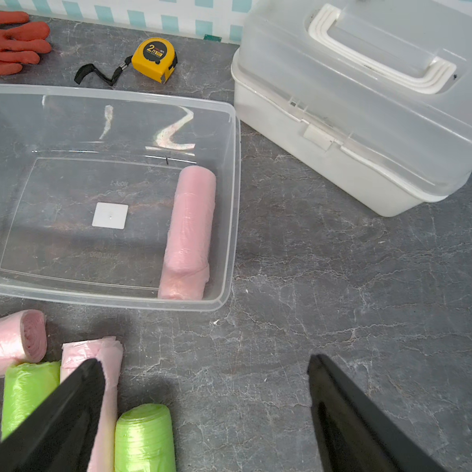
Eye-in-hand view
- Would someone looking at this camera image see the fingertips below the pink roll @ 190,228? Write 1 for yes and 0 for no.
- 1
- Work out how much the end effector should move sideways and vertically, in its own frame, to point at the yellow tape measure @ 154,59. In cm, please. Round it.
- 8 cm left, 12 cm up
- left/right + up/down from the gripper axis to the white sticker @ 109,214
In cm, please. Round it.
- 12 cm left, 5 cm down
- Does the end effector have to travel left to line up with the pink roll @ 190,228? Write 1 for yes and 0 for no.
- 1
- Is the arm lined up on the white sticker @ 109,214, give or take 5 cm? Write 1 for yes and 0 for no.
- 0
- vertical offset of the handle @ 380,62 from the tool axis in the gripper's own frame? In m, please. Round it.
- 0.11 m up
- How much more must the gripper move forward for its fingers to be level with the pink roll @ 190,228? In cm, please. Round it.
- 19 cm
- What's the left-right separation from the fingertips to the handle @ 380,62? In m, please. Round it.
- 0.16 m right
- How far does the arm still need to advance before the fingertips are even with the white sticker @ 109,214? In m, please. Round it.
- 0.24 m
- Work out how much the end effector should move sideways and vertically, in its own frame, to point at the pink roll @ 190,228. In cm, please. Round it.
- 2 cm left, 4 cm down
